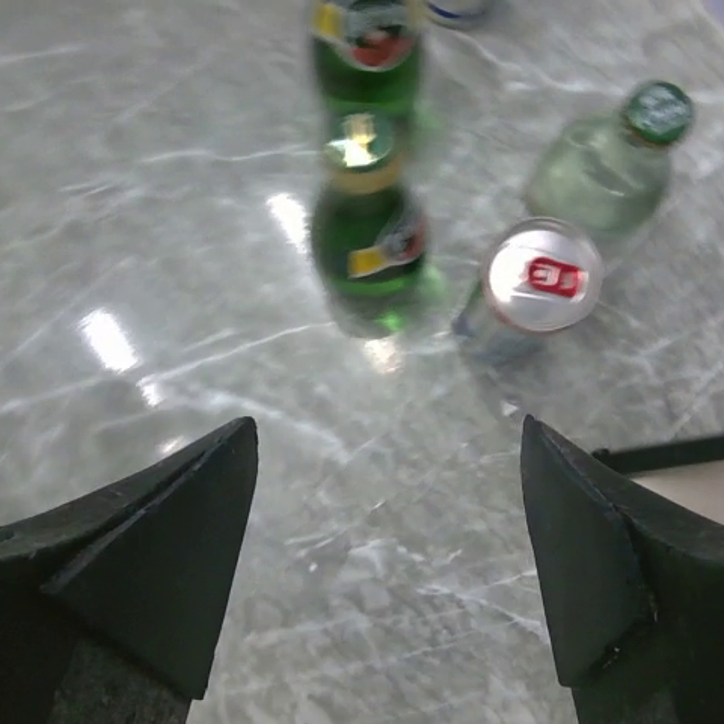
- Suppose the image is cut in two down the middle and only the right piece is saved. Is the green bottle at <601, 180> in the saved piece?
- yes
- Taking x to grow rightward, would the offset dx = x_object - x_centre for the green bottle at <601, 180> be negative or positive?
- positive
